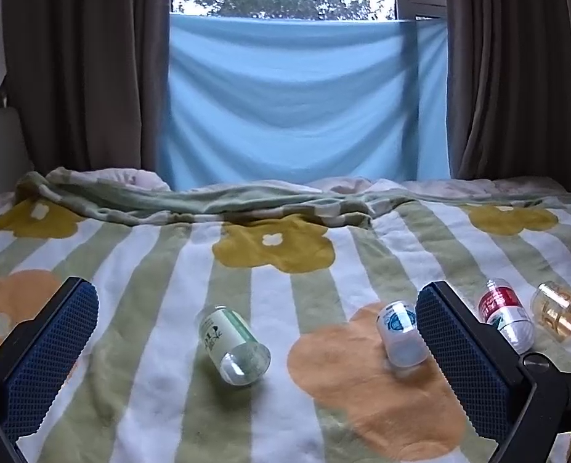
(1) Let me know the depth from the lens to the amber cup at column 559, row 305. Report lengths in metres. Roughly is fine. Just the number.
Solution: 0.43
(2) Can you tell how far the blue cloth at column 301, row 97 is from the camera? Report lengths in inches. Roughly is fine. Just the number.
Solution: 50
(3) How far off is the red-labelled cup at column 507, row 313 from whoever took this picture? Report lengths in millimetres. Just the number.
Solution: 430
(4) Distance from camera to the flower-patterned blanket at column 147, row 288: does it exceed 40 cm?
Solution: yes
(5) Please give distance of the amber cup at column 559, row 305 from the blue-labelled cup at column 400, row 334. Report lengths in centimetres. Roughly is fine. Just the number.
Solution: 25
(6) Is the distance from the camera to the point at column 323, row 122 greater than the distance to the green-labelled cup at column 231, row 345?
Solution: yes
